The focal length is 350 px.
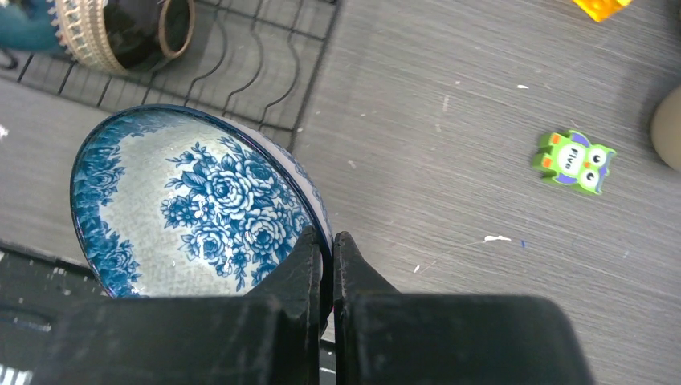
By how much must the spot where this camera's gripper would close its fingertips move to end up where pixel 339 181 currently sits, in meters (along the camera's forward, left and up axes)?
(0.197, -0.006, 0.033)

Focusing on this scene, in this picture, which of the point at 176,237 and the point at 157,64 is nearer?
the point at 176,237

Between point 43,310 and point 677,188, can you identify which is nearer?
point 43,310

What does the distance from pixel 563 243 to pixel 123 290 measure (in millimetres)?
392

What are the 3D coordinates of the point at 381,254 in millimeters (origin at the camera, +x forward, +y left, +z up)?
(350, -45, -58)

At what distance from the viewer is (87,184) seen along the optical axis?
0.469 feet

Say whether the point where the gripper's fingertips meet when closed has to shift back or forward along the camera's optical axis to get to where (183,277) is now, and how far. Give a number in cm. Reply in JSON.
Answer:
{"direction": "forward", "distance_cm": 3.1}

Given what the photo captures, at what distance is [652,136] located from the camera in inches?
13.99

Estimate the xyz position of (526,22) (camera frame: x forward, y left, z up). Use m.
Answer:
(0.356, -0.197, 0.180)

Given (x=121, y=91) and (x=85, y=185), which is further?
(x=121, y=91)

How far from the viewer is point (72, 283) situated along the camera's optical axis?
33.2 cm

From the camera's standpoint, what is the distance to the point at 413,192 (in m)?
0.351

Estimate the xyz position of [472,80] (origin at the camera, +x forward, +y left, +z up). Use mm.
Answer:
(353, -139, 119)

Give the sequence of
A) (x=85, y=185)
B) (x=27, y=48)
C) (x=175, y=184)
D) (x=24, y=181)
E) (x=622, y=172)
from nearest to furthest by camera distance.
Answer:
(x=85, y=185) < (x=175, y=184) < (x=27, y=48) < (x=24, y=181) < (x=622, y=172)

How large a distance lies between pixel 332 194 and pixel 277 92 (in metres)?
0.114

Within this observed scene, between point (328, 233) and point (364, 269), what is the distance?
0.031 meters

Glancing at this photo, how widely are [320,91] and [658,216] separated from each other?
381 mm

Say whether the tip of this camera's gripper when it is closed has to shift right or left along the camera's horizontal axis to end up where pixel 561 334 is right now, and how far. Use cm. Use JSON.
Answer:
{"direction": "right", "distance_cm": 2.4}

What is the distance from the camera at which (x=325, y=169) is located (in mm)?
346

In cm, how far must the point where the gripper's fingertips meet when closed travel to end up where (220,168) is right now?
6.4

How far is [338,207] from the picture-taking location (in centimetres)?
34.7

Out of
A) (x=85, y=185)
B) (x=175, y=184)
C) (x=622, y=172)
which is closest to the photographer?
(x=85, y=185)

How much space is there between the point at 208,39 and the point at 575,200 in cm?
40.7

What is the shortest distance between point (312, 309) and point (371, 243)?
0.284 m

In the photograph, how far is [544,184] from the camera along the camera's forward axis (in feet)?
1.178

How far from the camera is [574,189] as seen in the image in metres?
0.361

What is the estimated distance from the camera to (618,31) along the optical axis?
361 millimetres
